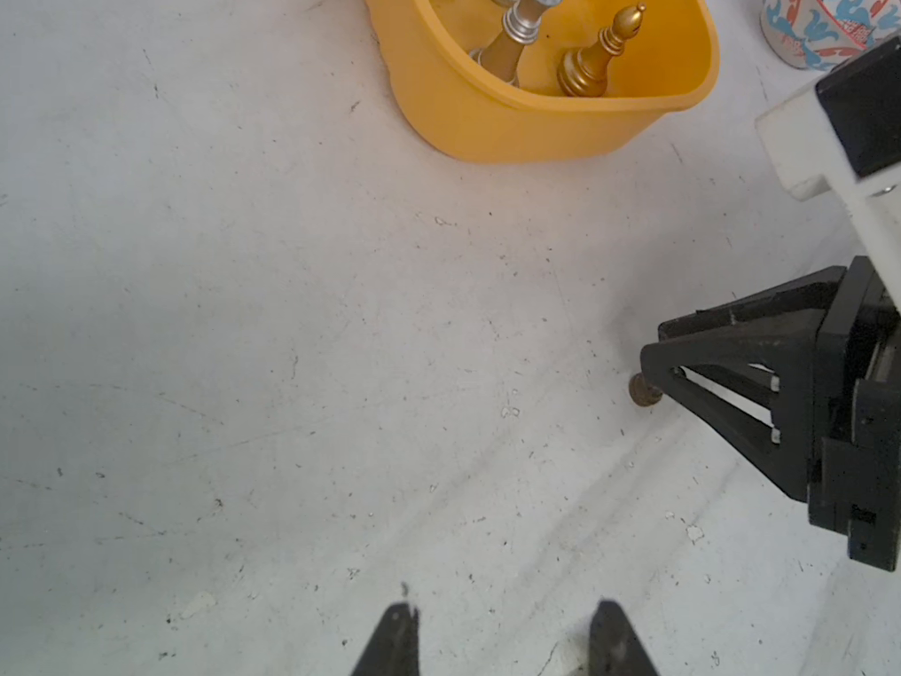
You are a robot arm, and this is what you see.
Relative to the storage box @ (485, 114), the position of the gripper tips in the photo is lower.
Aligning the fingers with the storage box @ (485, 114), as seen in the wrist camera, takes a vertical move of 1.5 inches up.
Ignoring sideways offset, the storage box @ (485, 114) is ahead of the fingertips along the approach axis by 7.0 inches.
